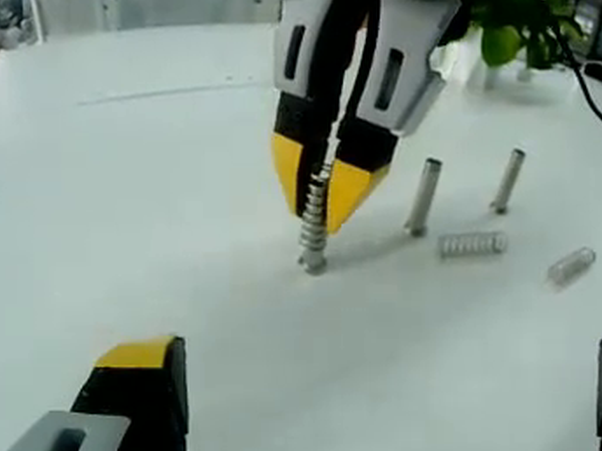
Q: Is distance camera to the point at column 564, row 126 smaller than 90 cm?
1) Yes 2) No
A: 1)
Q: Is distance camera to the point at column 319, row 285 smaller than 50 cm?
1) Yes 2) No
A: 1)
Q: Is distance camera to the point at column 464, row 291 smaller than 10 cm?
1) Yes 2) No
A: 2)
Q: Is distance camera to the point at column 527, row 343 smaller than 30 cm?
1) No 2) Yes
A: 2)
